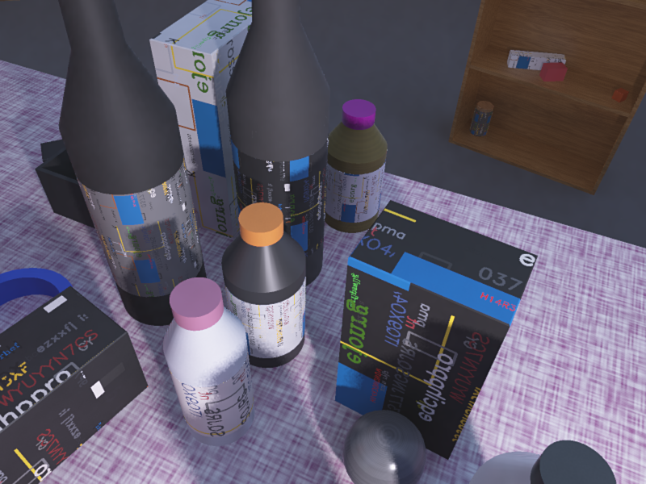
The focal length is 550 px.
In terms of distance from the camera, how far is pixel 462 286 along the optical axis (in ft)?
0.99

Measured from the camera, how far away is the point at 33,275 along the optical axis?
0.48 metres

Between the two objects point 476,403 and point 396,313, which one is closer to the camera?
point 396,313

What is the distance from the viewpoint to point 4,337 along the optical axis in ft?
1.24

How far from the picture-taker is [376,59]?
2.58m

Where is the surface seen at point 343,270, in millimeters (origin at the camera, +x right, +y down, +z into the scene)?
(20, 27, 531)

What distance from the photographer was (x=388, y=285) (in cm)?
31.4

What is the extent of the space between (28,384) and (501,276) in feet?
0.98

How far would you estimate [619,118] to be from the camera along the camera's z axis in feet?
6.30

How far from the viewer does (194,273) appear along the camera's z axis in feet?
1.52

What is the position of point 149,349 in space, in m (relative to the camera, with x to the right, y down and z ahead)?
(-0.145, 0.090, 0.463)

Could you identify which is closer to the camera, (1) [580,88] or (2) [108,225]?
(2) [108,225]

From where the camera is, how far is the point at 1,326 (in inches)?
18.69

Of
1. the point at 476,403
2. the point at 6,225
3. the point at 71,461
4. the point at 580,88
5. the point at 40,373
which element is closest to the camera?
the point at 40,373

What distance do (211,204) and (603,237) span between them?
15.82 inches

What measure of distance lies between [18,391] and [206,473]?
137 millimetres

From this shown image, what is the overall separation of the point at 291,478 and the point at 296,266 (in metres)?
0.15
